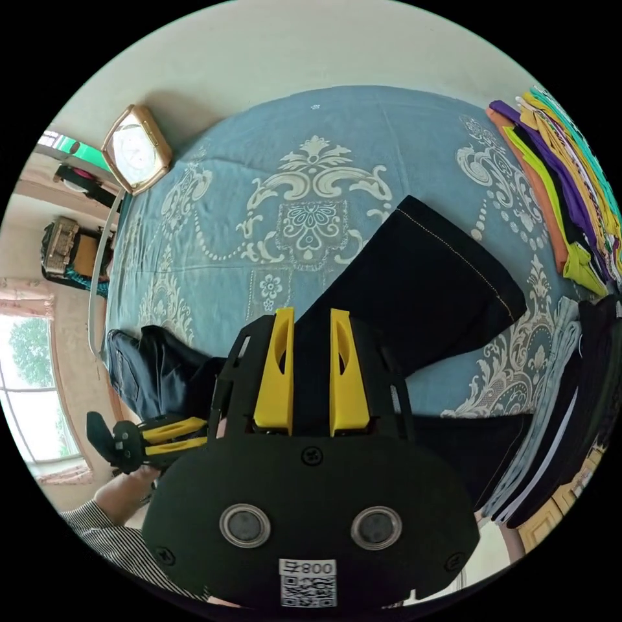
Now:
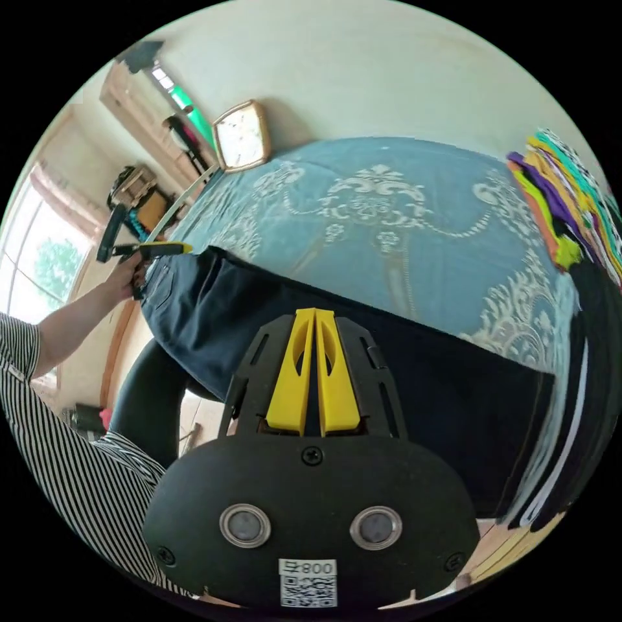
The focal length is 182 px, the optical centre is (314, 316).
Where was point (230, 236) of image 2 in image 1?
[158, 303]
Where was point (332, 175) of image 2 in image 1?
[248, 175]
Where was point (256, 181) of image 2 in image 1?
[163, 204]
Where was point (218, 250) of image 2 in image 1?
[153, 331]
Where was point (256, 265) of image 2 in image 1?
[199, 350]
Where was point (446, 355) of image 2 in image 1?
[429, 440]
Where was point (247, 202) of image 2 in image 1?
[160, 242]
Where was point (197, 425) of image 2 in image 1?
hidden
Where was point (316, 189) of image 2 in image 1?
[231, 206]
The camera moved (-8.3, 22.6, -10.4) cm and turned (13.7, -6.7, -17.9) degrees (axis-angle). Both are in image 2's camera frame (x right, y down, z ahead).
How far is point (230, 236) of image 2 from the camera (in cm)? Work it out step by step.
Match in image 1: (158, 303)
Lens distortion: too large to triangulate
Depth by eye ~ 59.7 cm
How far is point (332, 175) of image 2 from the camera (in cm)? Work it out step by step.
Match in image 1: (248, 175)
Lens distortion: too large to triangulate
Depth by eye ~ 53.4 cm
